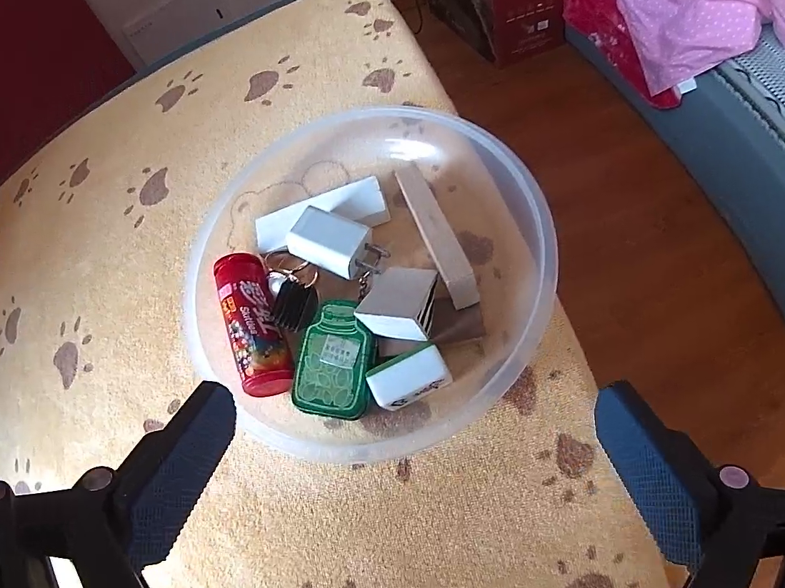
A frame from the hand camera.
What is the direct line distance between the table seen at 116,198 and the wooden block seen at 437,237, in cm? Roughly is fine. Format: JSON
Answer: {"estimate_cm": 34}
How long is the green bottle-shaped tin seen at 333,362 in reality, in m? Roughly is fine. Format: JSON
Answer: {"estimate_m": 0.07}
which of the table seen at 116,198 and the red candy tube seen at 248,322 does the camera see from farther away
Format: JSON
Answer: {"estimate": "table"}
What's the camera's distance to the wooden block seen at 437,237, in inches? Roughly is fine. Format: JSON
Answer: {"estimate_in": 9}
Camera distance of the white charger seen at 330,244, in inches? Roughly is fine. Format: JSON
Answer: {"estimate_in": 10}
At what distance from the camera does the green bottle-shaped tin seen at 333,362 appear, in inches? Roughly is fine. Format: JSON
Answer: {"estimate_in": 9}
